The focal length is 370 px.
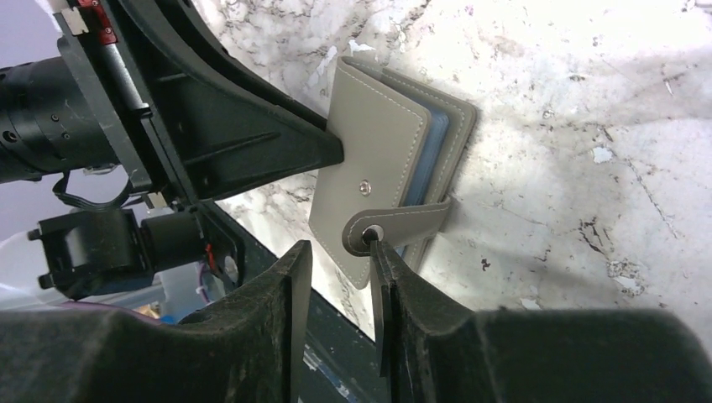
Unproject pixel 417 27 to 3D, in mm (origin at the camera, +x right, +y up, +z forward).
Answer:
(27, 81, 166)

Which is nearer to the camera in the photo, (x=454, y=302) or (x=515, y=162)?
(x=454, y=302)

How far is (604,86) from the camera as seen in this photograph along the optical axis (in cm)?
11.8

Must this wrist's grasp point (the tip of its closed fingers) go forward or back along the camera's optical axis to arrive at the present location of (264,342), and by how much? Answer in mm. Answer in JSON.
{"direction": "back", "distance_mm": 74}

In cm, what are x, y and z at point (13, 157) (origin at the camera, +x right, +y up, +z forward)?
(-17.0, 2.3, 17.7)

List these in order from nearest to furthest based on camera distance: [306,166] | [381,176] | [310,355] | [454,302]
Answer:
[454,302]
[381,176]
[306,166]
[310,355]

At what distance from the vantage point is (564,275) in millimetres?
139

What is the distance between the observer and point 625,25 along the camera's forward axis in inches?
4.36

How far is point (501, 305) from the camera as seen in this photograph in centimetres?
16.3

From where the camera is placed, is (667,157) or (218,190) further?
(218,190)

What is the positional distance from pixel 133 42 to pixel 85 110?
1.71 inches

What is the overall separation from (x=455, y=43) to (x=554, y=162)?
0.07 metres

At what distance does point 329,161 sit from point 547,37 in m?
0.11

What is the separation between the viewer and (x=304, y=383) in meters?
0.32

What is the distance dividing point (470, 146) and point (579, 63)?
50mm

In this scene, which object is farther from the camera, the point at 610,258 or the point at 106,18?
the point at 106,18

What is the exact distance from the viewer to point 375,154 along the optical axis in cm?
17.5

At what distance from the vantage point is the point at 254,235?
0.35 metres

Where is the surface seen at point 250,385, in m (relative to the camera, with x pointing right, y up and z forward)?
(-0.019, -0.033, 0.065)

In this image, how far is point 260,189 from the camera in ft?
1.04

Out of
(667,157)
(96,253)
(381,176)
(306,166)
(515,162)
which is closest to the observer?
(667,157)

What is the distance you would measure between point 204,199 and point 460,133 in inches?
5.17

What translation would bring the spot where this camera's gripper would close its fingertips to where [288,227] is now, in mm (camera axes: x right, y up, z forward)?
(-50, -1, 145)

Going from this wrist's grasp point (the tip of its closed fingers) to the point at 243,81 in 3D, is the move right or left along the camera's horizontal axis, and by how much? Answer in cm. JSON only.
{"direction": "left", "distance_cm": 5.5}

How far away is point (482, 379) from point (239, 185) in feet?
0.57

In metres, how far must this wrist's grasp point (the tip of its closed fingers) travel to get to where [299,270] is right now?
0.03

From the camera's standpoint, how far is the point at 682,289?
11.3cm
